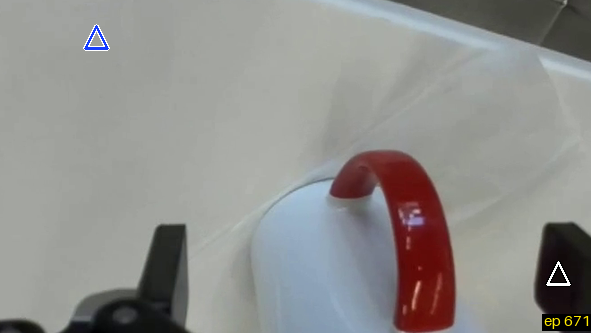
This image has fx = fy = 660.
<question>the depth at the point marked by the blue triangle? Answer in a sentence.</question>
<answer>In camera coordinates, the point marked by the blue triangle has a depth of 22.3 centimeters.</answer>
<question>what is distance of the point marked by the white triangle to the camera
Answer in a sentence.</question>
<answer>The point marked by the white triangle lies at roughly 15.6 centimeters from the camera.</answer>
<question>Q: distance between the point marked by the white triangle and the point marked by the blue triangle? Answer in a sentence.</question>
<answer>Taking depth into account, the point marked by the white triangle and the point marked by the blue triangle are 16.2 centimeters apart.</answer>
